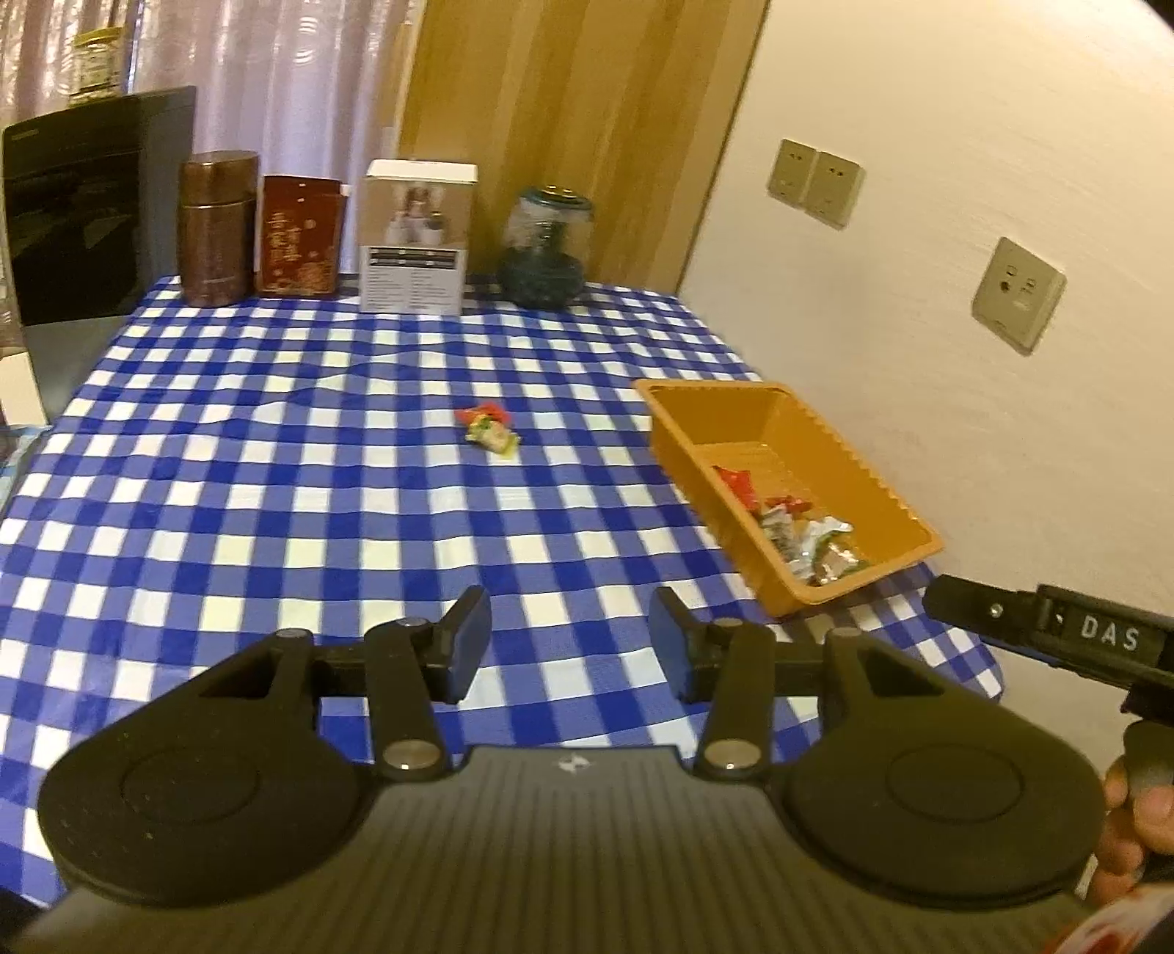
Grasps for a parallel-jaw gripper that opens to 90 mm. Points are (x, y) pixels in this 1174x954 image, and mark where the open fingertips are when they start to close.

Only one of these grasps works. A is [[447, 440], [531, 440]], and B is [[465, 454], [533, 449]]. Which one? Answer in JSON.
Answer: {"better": "A", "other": "slips"}

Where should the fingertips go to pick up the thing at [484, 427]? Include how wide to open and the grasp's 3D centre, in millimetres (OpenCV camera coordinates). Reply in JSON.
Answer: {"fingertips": [[453, 426], [516, 421]], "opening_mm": 63, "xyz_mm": [-81, -37, 511]}

